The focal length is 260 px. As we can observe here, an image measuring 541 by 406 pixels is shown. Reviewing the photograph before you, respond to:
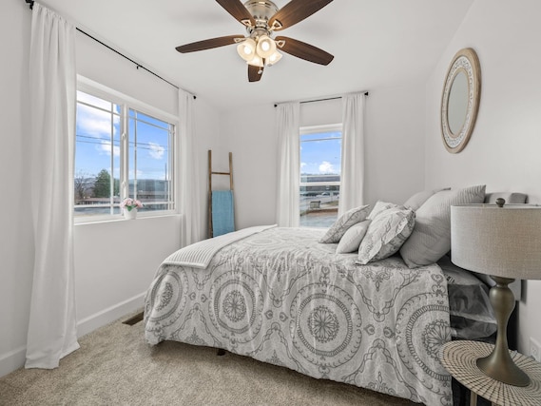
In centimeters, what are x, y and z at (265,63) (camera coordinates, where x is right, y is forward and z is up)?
(-4, 199, 107)

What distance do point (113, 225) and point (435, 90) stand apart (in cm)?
356

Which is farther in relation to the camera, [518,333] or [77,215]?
[77,215]

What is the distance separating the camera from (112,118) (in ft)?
8.60

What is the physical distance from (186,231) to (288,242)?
173 cm

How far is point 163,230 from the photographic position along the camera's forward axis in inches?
122

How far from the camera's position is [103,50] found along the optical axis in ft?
7.76

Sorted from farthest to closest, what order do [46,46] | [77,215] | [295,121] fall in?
1. [295,121]
2. [77,215]
3. [46,46]

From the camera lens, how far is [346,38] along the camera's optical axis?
230 centimetres

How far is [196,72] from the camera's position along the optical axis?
9.72 ft

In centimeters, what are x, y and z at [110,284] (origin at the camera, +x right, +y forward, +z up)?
(-148, 244, -76)

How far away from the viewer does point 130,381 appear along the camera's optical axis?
1.60 meters

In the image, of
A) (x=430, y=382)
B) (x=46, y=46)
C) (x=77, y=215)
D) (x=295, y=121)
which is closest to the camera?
(x=430, y=382)

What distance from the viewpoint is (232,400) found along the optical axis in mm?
1445

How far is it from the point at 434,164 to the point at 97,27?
11.4 feet

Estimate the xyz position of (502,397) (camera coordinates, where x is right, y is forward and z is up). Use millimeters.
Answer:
(782, 870, -656)

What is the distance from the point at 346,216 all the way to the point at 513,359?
1283 millimetres

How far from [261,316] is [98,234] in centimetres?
166

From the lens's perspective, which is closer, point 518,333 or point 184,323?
point 518,333

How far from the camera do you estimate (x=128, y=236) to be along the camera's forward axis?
2636 millimetres

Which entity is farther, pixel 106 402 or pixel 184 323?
pixel 184 323

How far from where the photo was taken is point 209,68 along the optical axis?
287 centimetres

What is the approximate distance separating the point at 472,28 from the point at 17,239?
3.54m
